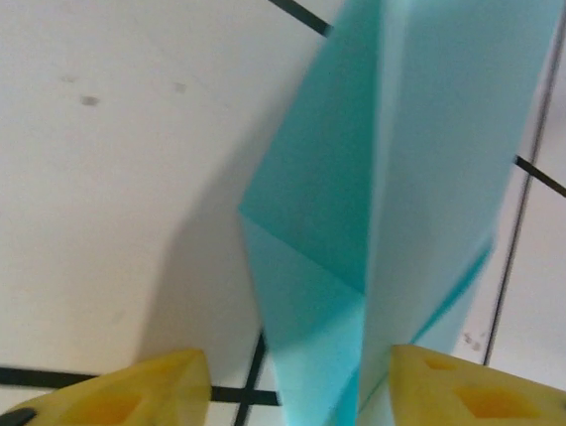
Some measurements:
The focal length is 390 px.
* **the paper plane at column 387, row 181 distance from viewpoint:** 4.6 inches
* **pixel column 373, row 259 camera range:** 4.5 inches
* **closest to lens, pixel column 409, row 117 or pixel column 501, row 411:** pixel column 501, row 411
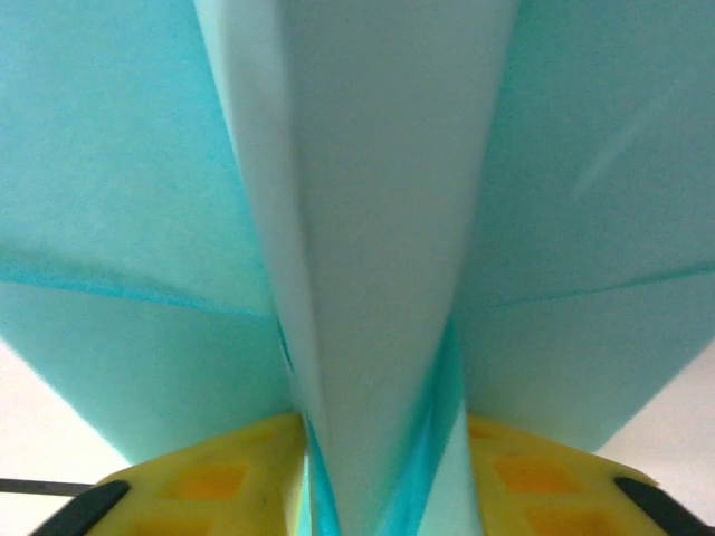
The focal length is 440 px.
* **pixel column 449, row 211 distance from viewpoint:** 3.1 inches
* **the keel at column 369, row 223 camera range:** 2.8 inches
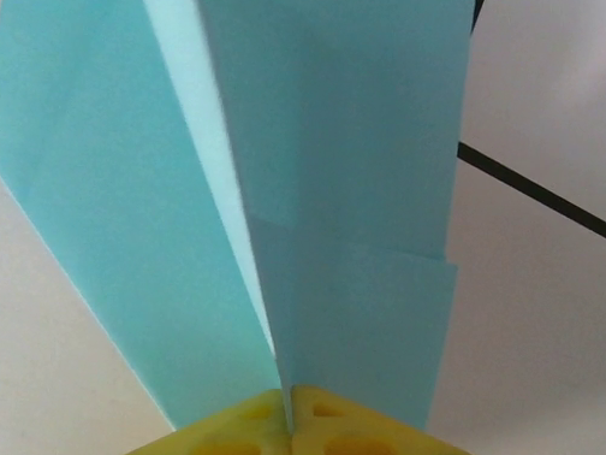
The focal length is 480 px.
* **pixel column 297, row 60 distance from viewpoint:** 3.9 inches
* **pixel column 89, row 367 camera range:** 3.4 inches
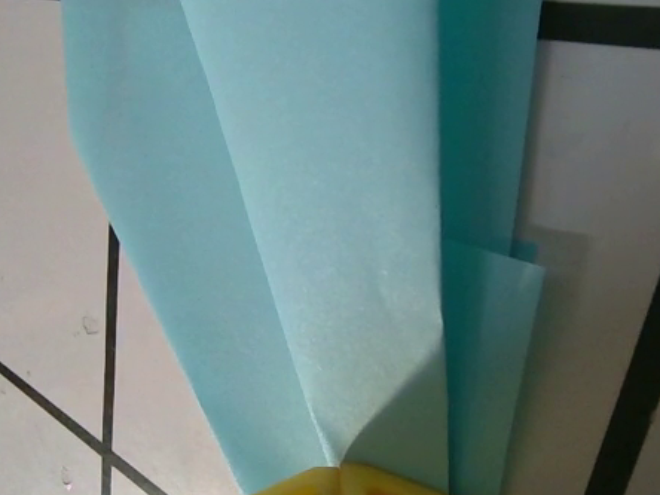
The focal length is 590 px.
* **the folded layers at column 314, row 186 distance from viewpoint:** 3.2 inches
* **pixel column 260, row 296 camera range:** 3.8 inches
